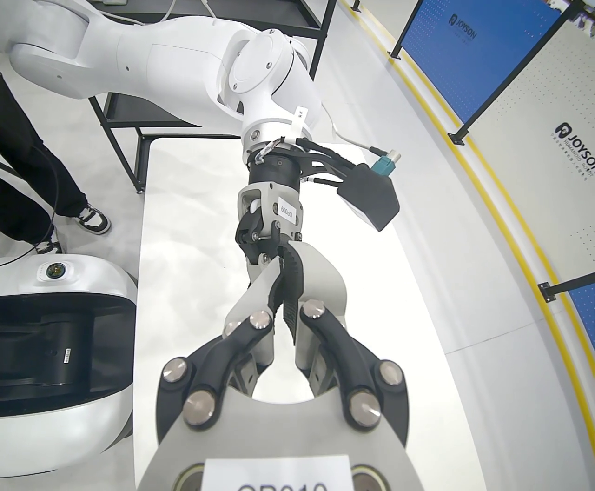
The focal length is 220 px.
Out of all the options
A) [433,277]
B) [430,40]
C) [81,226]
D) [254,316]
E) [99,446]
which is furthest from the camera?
[430,40]

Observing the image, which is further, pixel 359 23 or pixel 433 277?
pixel 359 23

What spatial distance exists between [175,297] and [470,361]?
4.359 ft

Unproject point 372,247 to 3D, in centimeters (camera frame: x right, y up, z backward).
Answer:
(19.0, -1.4, -53.1)

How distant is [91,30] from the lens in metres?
0.223

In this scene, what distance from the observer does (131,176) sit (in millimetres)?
976

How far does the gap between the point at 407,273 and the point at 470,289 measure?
3.300 ft

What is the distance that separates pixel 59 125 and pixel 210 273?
5.022ft

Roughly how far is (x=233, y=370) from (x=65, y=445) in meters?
0.733

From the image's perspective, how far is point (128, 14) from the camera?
53.7 centimetres

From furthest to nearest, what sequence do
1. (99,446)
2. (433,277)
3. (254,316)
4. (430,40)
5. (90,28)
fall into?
(430,40) > (433,277) > (99,446) > (90,28) > (254,316)

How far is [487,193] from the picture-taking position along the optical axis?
1490 millimetres

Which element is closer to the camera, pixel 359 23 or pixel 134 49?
pixel 134 49

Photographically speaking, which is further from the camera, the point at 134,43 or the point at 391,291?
the point at 391,291

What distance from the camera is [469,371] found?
101.4 centimetres

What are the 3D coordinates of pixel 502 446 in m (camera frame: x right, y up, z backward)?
(0.970, -0.938, -0.907)

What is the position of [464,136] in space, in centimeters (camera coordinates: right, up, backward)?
(133.3, 81.6, -165.1)

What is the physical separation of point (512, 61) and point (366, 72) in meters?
1.081

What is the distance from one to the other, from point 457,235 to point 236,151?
4.552 ft

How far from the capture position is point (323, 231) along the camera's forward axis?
20.76 inches

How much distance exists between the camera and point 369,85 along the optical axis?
1.861m

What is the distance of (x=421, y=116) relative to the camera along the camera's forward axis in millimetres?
1812

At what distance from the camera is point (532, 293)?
4.160 ft
